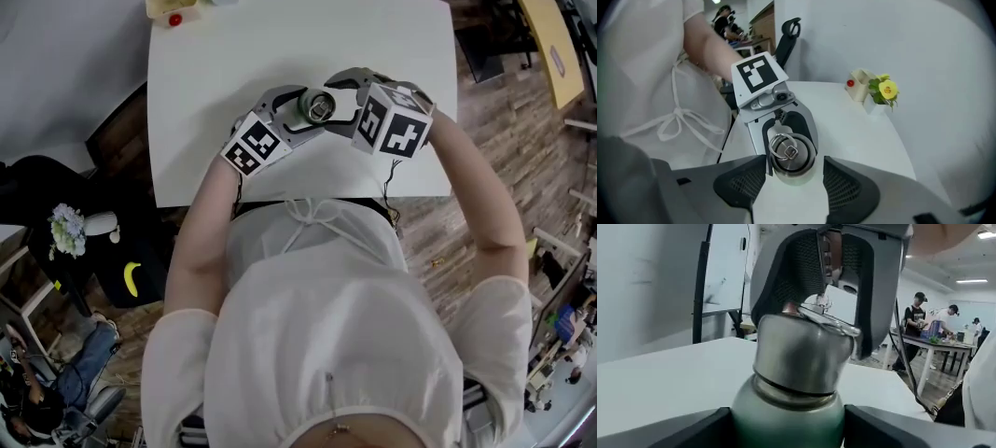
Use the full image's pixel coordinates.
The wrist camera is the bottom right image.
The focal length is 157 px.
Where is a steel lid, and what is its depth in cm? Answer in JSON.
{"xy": [802, 352], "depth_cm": 7.9}
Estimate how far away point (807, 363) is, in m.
0.079
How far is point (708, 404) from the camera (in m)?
0.206
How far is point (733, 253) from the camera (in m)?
1.082
